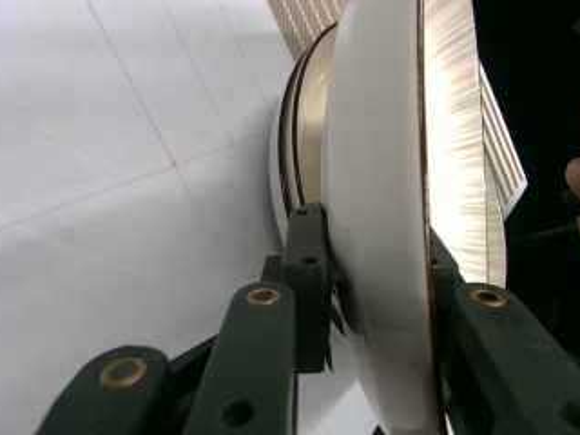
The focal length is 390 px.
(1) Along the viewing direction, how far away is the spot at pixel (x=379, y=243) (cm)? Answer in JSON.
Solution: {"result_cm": 7.2}
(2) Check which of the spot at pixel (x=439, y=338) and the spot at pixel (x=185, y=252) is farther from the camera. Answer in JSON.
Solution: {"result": "spot at pixel (x=185, y=252)"}
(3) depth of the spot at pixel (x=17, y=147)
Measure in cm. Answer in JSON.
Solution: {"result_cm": 11.9}
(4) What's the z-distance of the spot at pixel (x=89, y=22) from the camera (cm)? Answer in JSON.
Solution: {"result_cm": 14.2}
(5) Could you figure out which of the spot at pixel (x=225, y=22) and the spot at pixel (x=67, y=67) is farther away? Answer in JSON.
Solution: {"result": "spot at pixel (x=225, y=22)"}
